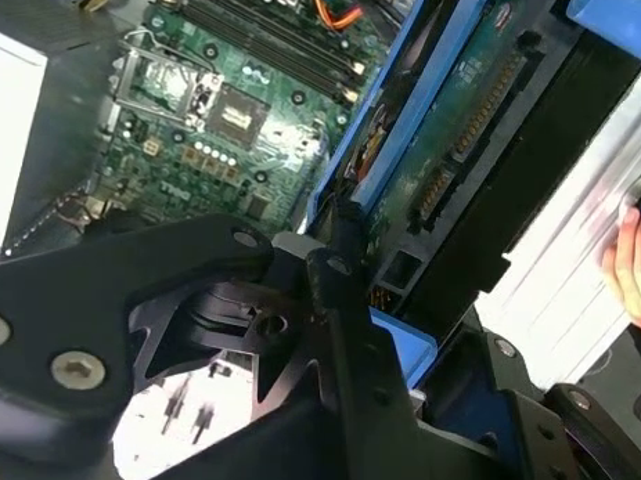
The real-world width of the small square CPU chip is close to 0.040 m.
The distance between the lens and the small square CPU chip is 0.445 m.
